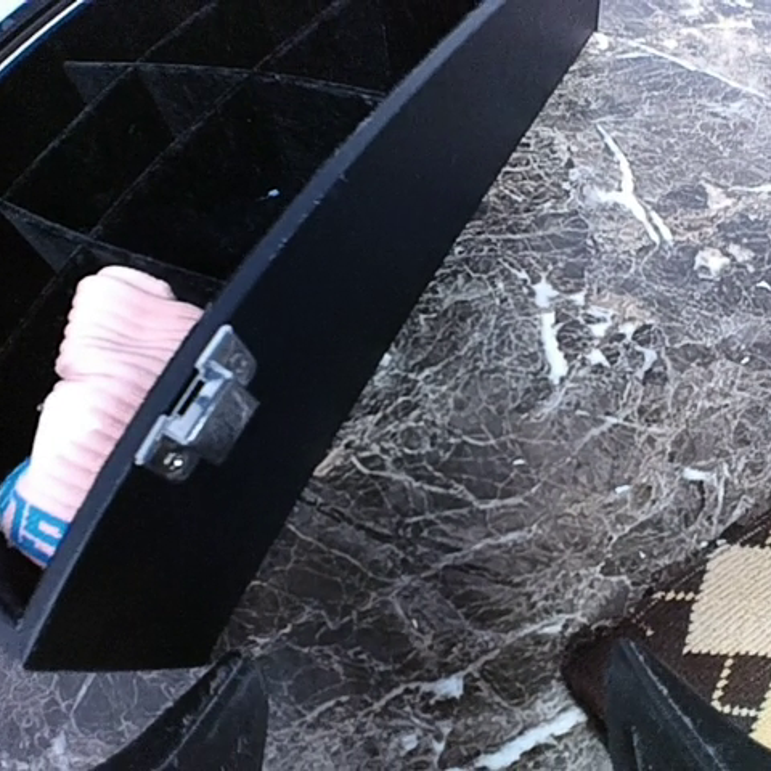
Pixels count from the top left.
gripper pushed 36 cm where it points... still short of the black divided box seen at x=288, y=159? nope
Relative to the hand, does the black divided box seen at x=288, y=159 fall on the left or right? left
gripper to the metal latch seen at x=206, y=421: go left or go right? left
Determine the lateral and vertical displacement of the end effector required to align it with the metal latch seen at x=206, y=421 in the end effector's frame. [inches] 1.6 to the left / 1.6 up
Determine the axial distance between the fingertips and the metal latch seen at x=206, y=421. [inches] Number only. 0.8
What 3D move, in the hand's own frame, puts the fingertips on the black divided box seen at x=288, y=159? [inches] 2.2 to the left / 3.3 up / 6.4 forward
